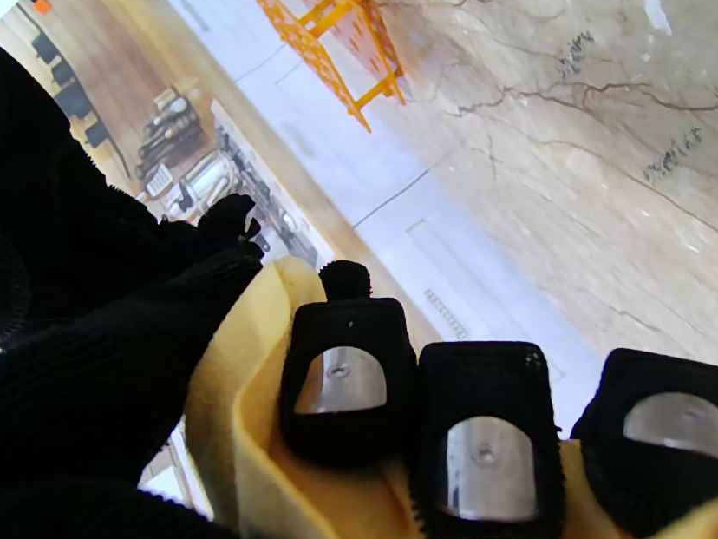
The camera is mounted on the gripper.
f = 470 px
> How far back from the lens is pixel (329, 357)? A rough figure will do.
Approximately 8 cm.
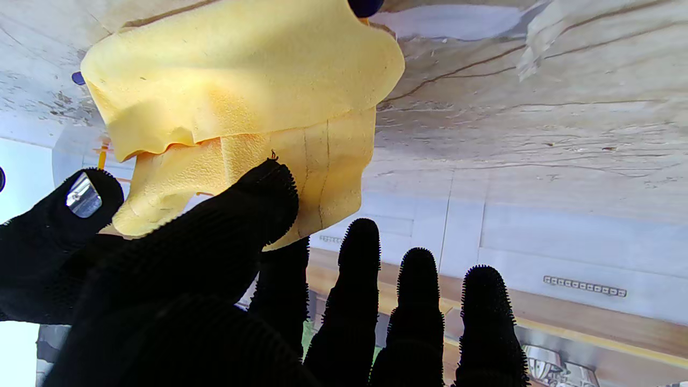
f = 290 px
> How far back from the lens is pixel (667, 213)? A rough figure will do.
Approximately 27 cm.
